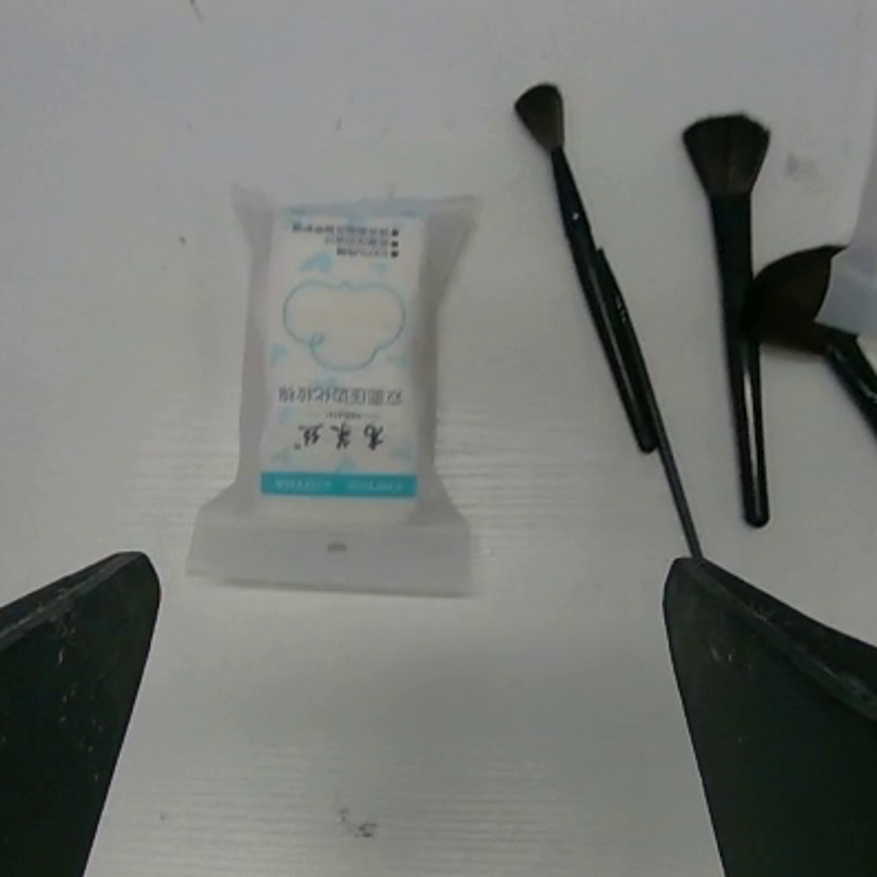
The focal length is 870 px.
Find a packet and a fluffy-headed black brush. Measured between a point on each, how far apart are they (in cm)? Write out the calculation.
Packet: pixel (335, 501), depth: about 34.3 cm
Fluffy-headed black brush: pixel (725, 147), depth: about 39.2 cm
Difference across the image: about 23.4 cm
Depth difference = 39.2 - 34.3 = 4.9 cm
Total distance = sqrt(difference across the image^2 + depth difference^2) = sqrt(23.4^2 + 4.9^2) = 23.9 cm
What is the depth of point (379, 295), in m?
0.345
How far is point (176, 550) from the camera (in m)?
0.370
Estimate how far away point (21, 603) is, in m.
0.117
